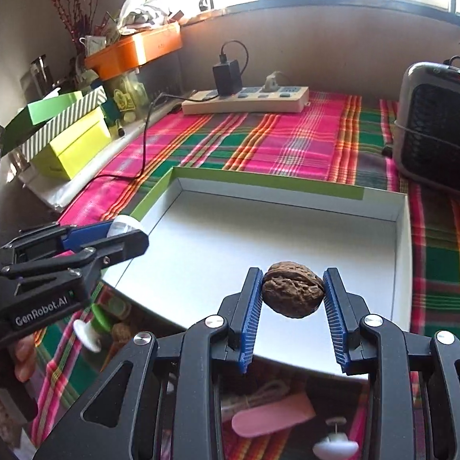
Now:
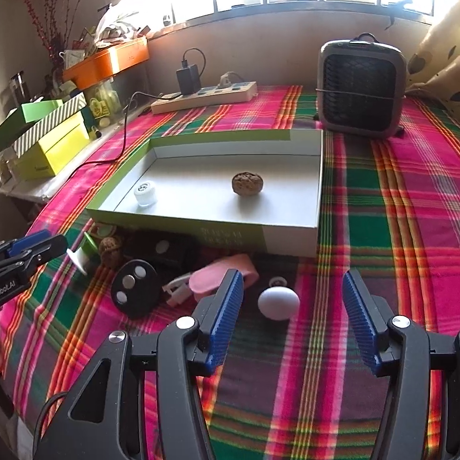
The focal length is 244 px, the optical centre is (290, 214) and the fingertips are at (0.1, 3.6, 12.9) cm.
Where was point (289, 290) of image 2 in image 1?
[348, 442]
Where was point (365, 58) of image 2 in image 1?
out of view
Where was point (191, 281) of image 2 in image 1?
[234, 421]
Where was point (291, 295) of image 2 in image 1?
[351, 448]
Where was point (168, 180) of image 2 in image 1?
[195, 231]
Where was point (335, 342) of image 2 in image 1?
out of view
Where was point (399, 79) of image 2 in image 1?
out of view
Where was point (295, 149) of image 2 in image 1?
[366, 211]
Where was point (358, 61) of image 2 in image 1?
[455, 99]
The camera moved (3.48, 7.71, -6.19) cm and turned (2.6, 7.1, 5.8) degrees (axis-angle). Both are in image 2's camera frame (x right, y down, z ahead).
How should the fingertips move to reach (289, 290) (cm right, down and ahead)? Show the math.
Same point in image 1: (348, 442)
Lens distortion: too large to triangulate
Depth by eye ≈ 14.3 cm
Right of the camera ≈ -0.1 cm
Down from the camera ≈ 4.6 cm
Offset = (right, down, depth) − fingertips = (-0.1, 4.6, 14.3) − (0.1, 3.6, 12.9) = (-0.2, 1.0, 1.4) cm
Would closing now pinch that exact spot? maybe
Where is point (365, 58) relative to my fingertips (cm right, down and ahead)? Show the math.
Same point in image 1: out of view, so can't triangulate
Depth by eye ≈ 23.7 cm
Right of the camera ≈ 9.0 cm
Down from the camera ≈ -18.6 cm
Offset = (right, down, depth) − fingertips = (9.0, -18.6, 23.7) − (0.1, 3.6, 12.9) = (8.9, -22.2, 10.8) cm
Would closing now pinch that exact spot? no
